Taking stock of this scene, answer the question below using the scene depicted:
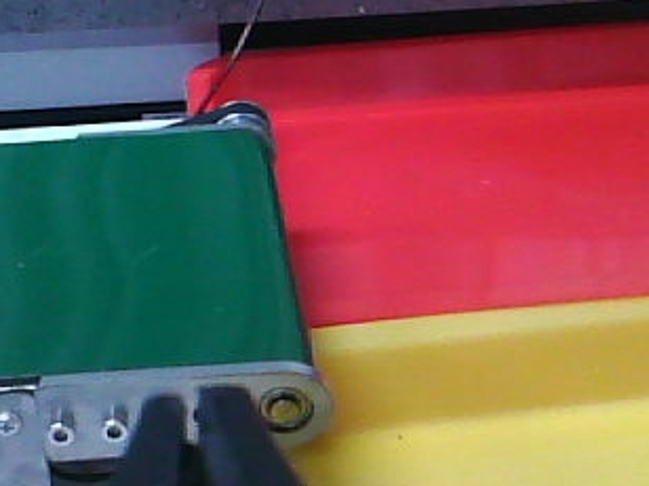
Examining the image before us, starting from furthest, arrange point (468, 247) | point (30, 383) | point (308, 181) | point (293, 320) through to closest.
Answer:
point (308, 181) > point (468, 247) > point (293, 320) > point (30, 383)

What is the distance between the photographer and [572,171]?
527mm

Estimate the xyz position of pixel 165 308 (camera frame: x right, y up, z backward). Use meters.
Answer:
(-0.048, -0.020, -0.312)

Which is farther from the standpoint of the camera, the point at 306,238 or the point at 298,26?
the point at 298,26

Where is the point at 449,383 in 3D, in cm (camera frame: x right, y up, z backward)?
(4.2, -4.8, -36.9)

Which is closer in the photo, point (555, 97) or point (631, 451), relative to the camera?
point (631, 451)

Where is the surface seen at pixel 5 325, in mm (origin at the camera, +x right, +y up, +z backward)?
(-95, -25, -302)

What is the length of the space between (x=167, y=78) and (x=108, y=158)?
0.650ft

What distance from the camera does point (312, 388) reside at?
0.292 m

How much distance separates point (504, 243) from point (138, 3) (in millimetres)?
226

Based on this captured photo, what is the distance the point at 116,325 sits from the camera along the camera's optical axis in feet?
0.997

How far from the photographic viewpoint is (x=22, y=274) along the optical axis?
32.5cm

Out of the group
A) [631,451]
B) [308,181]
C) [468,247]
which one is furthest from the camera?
[308,181]

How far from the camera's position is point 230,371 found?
287 mm

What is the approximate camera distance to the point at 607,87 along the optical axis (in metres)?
0.602

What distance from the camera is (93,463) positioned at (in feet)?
0.986

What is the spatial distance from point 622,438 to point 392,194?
179 mm

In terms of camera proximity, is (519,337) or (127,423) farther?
(519,337)

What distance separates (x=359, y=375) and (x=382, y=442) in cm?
2.4

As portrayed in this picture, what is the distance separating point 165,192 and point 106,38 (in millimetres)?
220

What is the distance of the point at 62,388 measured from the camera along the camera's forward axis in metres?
0.281

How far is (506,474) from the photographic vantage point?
35.1cm

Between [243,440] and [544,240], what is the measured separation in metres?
0.389
